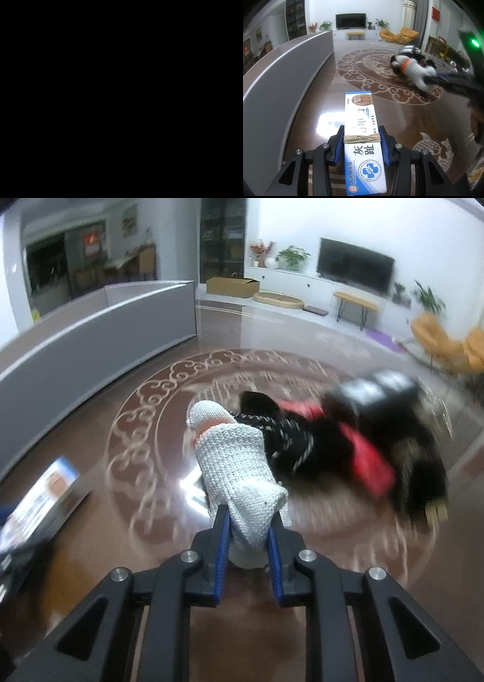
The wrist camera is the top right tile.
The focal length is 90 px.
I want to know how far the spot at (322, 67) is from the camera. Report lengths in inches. ~9.4 in.
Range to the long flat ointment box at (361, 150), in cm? ~8.3 cm.
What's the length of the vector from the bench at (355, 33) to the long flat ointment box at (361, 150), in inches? ~110.1 in.
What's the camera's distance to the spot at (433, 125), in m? ~0.130 m.
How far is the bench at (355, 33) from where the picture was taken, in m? ~2.036 m.
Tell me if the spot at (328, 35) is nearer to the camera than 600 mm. Yes.
